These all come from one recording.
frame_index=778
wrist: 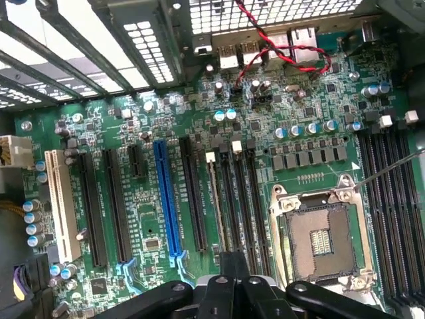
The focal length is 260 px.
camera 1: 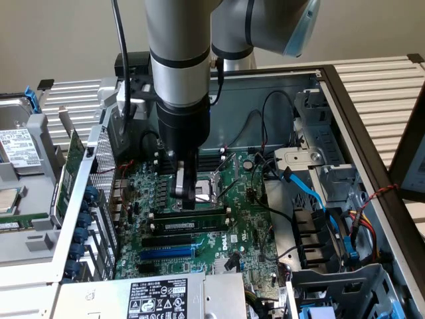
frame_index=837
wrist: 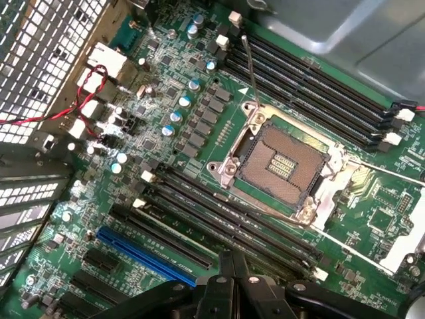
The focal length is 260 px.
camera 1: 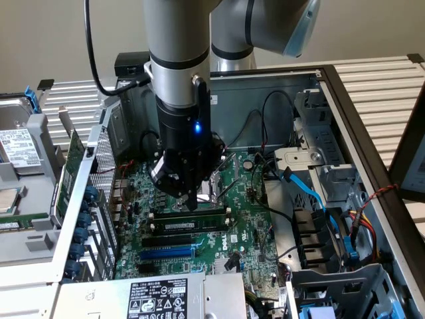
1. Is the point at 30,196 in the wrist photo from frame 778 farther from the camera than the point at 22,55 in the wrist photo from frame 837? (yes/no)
yes
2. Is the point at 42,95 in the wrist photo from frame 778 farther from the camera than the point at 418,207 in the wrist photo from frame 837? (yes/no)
yes
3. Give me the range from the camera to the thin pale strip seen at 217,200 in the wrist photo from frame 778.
approximately 21.0cm
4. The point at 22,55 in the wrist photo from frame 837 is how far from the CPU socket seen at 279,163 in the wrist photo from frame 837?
approximately 18.0cm
